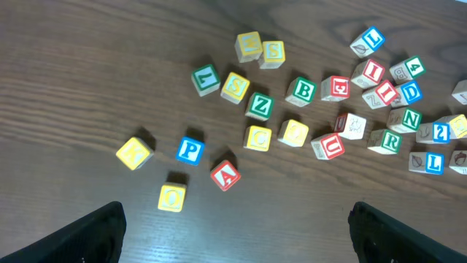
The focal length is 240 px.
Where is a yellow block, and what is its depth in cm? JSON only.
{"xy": [171, 198], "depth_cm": 29.7}
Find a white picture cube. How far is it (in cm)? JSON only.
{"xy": [349, 127], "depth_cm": 33.9}
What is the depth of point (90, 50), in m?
0.328
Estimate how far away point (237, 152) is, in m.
0.344
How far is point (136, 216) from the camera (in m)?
0.317
